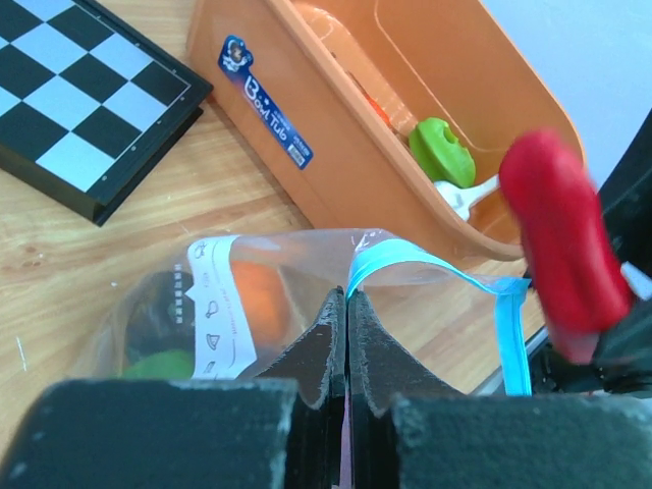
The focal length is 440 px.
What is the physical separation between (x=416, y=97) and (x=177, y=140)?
0.302m

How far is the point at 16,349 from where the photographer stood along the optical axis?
11.53 inches

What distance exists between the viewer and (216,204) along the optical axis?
40.6cm

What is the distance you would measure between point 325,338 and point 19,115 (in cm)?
32.2

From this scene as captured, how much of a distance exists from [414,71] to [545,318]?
16.98 inches

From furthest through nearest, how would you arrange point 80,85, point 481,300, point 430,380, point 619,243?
1. point 481,300
2. point 80,85
3. point 619,243
4. point 430,380

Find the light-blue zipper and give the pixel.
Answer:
(517, 341)

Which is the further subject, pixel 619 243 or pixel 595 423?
pixel 619 243

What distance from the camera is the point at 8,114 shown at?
1.029ft

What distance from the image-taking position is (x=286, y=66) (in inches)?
13.06

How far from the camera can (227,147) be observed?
17.22 inches

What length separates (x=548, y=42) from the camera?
69.6cm

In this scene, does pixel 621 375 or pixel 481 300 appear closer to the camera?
pixel 621 375

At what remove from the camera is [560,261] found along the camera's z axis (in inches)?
6.64

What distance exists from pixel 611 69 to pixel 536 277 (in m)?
0.640

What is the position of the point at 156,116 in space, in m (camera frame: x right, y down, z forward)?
(-0.138, -0.105, 0.369)

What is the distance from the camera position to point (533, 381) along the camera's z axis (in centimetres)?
50.9

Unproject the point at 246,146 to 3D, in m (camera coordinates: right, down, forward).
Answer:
(-0.079, -0.098, 0.447)
